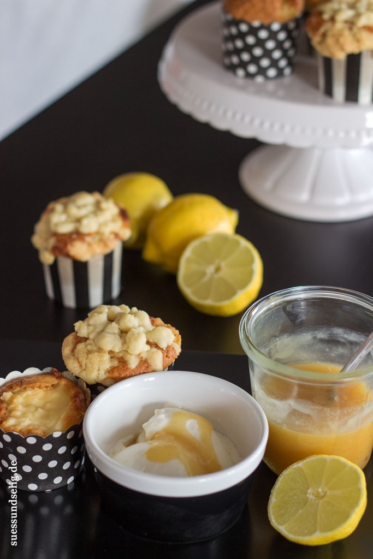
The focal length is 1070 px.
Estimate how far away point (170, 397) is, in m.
0.608
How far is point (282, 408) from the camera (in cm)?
61.1
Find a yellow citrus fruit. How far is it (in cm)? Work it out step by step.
Location: (318, 500)
Opposite edges: (271, 524), (364, 476)
Apparent size = sqrt((364 - 271)^2 + (524 - 476)^2) = 105 px
Real size ≈ 5.6 cm
Depth = focal length * real size / apparent size = 1070 * 5.6 / 105 = 57.1 cm
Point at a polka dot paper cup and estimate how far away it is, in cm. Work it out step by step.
Location: (258, 47)
Opposite edges: (221, 42), (296, 52)
Apparent size = sqrt((296 - 221)^2 + (52 - 42)^2) = 76 px
Real size ≈ 6.0 cm
Depth = focal length * real size / apparent size = 1070 * 6.0 / 76 = 84.5 cm
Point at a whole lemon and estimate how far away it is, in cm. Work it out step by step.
Location: (185, 227)
Opposite edges: (142, 253), (223, 204)
Apparent size = sqrt((223 - 142)^2 + (253 - 204)^2) = 95 px
Real size ≈ 7.3 cm
Depth = focal length * real size / apparent size = 1070 * 7.3 / 95 = 82.2 cm
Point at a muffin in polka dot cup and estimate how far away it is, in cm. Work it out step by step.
Location: (119, 346)
Opposite edges: (62, 355), (181, 336)
Apparent size = sqrt((181 - 62)^2 + (355 - 336)^2) = 121 px
Real size ≈ 7.0 cm
Depth = focal length * real size / apparent size = 1070 * 7.0 / 121 = 61.9 cm
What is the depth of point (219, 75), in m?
0.877
